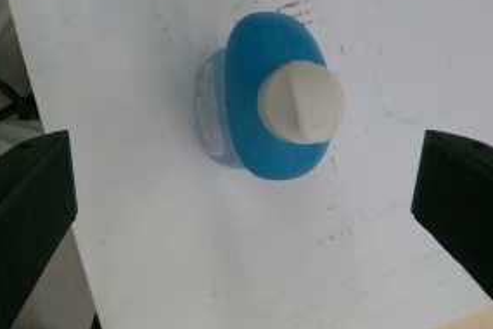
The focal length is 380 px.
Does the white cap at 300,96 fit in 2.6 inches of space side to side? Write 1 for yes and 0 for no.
1
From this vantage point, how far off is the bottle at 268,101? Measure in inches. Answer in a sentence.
The bottle at 268,101 sits about 5.8 inches away.
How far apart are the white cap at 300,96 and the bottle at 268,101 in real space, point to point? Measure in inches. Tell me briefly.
roughly 0.5 inches
